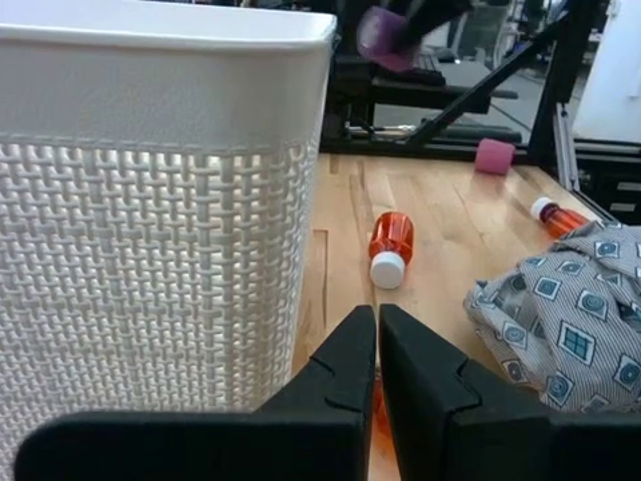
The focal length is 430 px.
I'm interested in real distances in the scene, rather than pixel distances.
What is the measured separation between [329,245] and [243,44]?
0.36 m

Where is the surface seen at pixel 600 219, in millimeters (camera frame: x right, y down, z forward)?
(368, -27, 549)

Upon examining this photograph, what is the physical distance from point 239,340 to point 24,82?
0.310 ft

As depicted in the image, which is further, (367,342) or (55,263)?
(55,263)

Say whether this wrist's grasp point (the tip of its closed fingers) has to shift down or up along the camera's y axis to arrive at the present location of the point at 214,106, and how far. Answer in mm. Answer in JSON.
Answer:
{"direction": "up", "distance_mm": 52}

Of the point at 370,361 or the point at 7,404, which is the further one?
the point at 7,404

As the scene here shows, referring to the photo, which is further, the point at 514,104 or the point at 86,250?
the point at 514,104

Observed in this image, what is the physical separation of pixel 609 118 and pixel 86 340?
414.9 cm

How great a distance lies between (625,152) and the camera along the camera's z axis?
75.3 cm

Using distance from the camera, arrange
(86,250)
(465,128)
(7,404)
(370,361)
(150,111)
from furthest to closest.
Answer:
(465,128) → (7,404) → (86,250) → (150,111) → (370,361)

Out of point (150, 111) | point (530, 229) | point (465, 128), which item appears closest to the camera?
point (150, 111)

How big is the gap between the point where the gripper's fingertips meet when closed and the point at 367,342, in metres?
0.03

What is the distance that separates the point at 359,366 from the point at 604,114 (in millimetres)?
4143

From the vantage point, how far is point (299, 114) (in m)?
0.12

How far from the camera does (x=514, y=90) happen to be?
0.80 meters

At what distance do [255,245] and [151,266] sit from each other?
1.24 inches

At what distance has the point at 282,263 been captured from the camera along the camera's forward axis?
0.14 meters

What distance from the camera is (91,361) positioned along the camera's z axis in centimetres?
15.0

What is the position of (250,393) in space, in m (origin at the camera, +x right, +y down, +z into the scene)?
(-0.027, 0.058, 0.165)

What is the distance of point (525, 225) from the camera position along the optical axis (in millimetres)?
525

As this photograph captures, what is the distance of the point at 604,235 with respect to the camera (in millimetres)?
286

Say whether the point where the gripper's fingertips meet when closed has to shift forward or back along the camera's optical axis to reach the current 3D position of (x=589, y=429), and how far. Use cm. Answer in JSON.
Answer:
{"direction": "back", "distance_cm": 7.5}

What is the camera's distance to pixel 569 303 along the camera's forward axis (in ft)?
0.81

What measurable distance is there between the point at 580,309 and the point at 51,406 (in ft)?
0.86

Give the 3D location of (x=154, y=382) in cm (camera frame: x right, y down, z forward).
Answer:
(-6.0, 5.1, 15.7)

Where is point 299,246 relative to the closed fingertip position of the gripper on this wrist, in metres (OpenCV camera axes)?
(-0.022, -0.018, 0.040)

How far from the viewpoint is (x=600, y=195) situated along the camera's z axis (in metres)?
0.75
